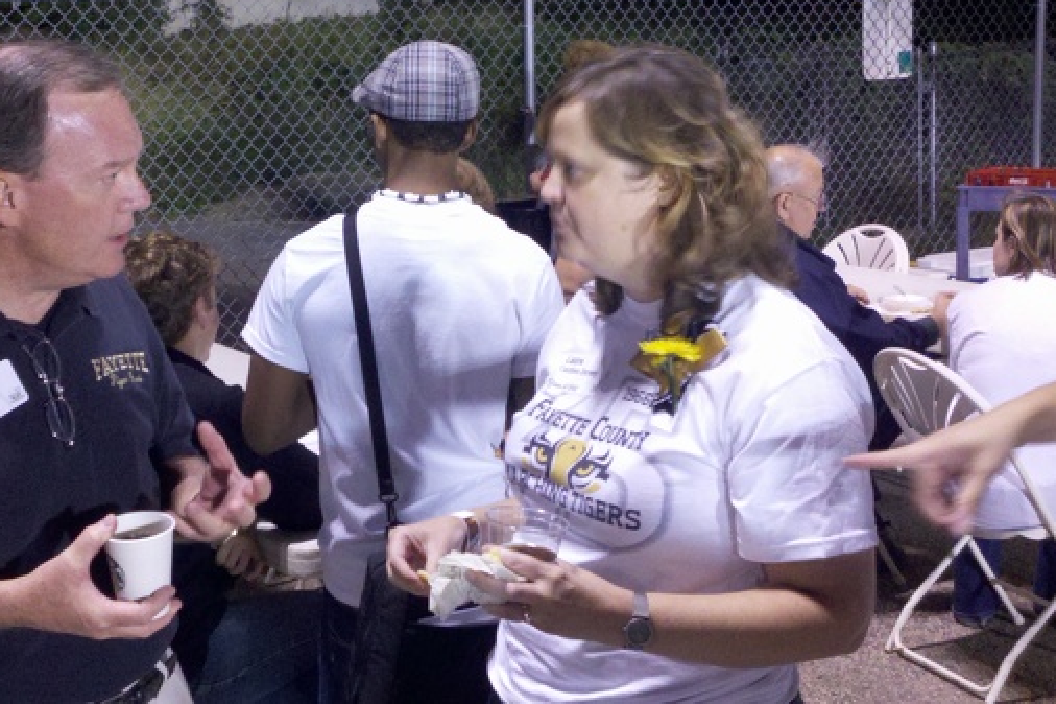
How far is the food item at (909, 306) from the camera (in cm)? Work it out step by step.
Edges: (879, 303), (932, 306)
Actual size ≈ 17.8 cm
Apparent size = sqrt((932 - 879)^2 + (306 - 303)^2) = 53 px
Focal length ≈ 1660 px
Depth = focal length * actual size / apparent size = 1660 * 17.8 / 53 = 557.5 cm
